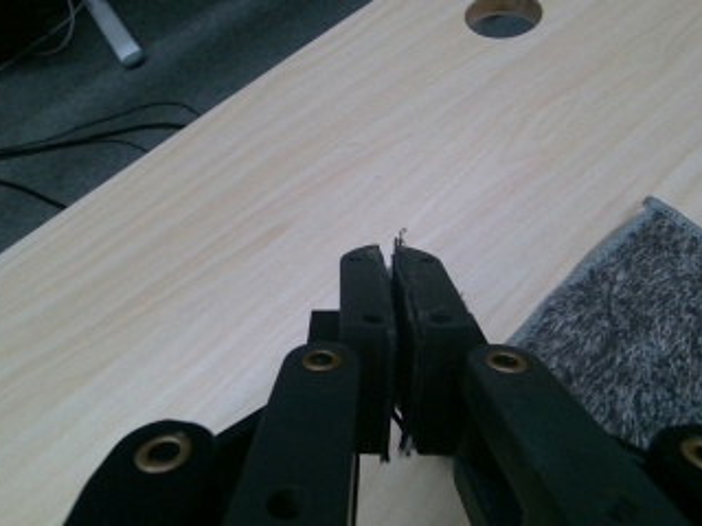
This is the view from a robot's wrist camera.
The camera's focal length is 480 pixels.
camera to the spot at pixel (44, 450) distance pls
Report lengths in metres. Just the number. 0.227
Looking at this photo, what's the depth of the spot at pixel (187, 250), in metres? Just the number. 0.269
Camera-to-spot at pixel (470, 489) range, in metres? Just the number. 0.073
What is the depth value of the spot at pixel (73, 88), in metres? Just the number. 1.435
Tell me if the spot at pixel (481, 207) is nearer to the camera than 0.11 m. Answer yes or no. no
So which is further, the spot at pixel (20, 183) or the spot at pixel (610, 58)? spot at pixel (20, 183)
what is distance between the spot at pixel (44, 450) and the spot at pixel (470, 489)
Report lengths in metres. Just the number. 0.233
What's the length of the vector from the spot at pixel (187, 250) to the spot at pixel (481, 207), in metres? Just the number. 0.164
